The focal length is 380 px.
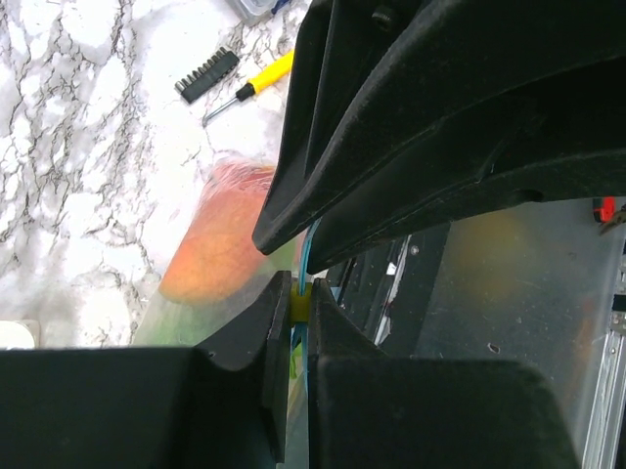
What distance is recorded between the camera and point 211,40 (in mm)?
419

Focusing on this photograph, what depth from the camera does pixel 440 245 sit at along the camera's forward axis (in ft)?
1.720

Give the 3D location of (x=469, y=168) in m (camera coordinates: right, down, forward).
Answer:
(0.037, -0.017, 0.090)

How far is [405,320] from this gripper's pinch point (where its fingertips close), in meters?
0.375

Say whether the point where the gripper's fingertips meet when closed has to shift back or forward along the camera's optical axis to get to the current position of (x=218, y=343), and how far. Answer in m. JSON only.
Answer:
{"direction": "back", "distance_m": 0.068}

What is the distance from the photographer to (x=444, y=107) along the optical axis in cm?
7.2

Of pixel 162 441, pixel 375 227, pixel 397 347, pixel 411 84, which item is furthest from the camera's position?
pixel 397 347

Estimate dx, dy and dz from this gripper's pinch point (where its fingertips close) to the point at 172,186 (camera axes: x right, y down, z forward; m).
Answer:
(-0.141, -0.073, 0.244)

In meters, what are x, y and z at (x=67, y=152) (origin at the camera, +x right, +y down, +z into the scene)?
(-0.234, -0.081, 0.357)

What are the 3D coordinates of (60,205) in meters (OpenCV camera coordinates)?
(-0.237, -0.031, 0.352)

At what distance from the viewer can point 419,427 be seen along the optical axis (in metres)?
0.030

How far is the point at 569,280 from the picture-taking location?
627 mm

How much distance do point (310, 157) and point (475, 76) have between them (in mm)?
58

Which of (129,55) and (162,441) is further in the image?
(129,55)

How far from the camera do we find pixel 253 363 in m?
0.066

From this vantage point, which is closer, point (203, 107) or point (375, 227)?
point (375, 227)

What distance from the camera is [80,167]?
1.183 ft

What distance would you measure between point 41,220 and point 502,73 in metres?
0.399

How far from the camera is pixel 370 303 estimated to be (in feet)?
1.564

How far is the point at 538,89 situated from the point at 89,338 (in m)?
0.396

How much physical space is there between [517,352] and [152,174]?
55.6cm

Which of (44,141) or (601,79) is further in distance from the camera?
(44,141)

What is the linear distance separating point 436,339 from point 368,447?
0.522 m

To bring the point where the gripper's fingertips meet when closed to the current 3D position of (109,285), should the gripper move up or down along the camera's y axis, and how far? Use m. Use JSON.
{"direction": "down", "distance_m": 0.026}

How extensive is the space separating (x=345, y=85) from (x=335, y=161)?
29 mm

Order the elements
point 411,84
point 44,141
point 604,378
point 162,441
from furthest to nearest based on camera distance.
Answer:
point 604,378 > point 44,141 > point 411,84 > point 162,441

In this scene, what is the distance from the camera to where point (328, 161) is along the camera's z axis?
3.72 inches
